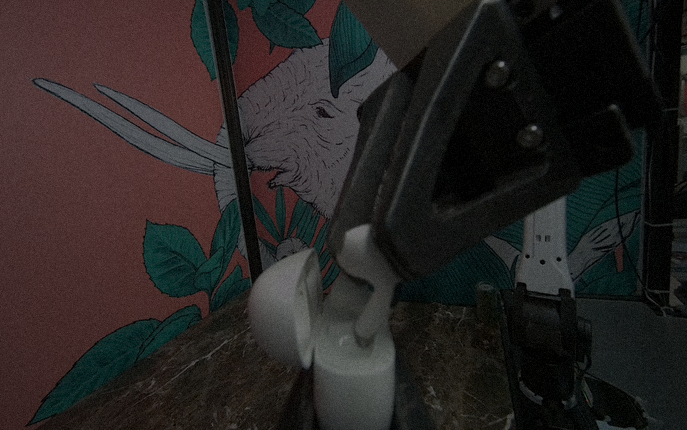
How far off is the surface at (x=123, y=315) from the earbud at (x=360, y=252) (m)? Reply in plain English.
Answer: Measured in 3D, the distance from the earbud at (x=360, y=252) to the surface at (x=123, y=315) is 0.789m.
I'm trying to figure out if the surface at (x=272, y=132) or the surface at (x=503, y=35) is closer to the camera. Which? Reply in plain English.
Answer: Of the surface at (x=272, y=132) and the surface at (x=503, y=35), the camera is closer to the surface at (x=503, y=35).
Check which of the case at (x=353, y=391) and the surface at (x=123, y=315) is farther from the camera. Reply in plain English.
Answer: Ranking the case at (x=353, y=391) and the surface at (x=123, y=315) by depth, the farther comes out as the surface at (x=123, y=315).
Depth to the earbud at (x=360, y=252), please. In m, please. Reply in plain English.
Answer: The z-distance from the camera to the earbud at (x=360, y=252) is 0.064m.
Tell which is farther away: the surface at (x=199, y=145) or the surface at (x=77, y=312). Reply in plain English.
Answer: Between the surface at (x=199, y=145) and the surface at (x=77, y=312), the one lying at greater depth is the surface at (x=199, y=145).
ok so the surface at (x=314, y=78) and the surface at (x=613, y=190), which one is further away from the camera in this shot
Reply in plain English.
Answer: Of the surface at (x=314, y=78) and the surface at (x=613, y=190), the camera is farther from the surface at (x=314, y=78).
